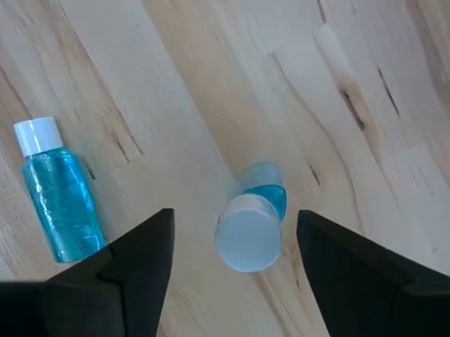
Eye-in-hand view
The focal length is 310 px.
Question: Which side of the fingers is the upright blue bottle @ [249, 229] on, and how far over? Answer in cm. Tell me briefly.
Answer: For the upright blue bottle @ [249, 229]: 0.4 cm to the right.

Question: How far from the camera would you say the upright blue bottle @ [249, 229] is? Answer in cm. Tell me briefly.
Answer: Looks like 10.0 cm.

